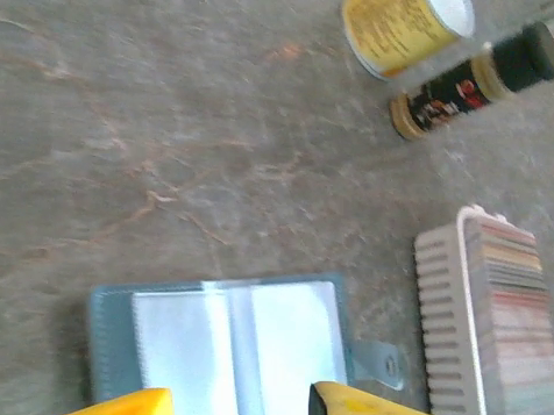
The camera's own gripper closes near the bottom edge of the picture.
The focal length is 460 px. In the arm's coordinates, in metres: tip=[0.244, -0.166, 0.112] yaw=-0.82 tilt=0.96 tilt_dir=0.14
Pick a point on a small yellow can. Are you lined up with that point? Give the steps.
Small yellow can: pixel (414, 9)
Spot straight below the gripper: (69, 392)
Offset right in the picture ≈ 0.186 m
Offset up in the picture ≈ 0.238 m
Picture right, in the arm's axes = (cos(yaw), sin(yaw)) = (cos(-0.82), sin(-0.82)) = (0.682, -0.731)
Picture up, in the arm's axes = (-sin(yaw), cos(yaw)) = (0.731, 0.682)
Move = offset right × picture right + offset up × picture up = 0.186 × (0.682, -0.731) + 0.238 × (0.731, 0.682) = (0.301, 0.026) m
Target = tip + move = (0.244, -0.166) + (0.301, 0.026) = (0.545, -0.140) m
Length of the move = √(0.301² + 0.026²) = 0.302 m
Lined up (within 0.02 m)? 0.302 ≥ 0.02, so no
